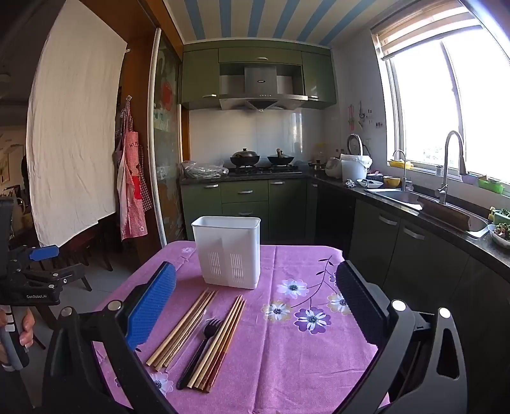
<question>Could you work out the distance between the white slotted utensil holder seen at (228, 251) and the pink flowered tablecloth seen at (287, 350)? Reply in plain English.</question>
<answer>Going straight from the white slotted utensil holder to the pink flowered tablecloth covers 23.2 centimetres.</answer>
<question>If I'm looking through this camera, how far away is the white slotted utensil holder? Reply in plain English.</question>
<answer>From where the picture was taken, the white slotted utensil holder is about 40.5 centimetres away.</answer>
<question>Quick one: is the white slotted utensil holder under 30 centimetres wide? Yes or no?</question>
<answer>Yes.</answer>
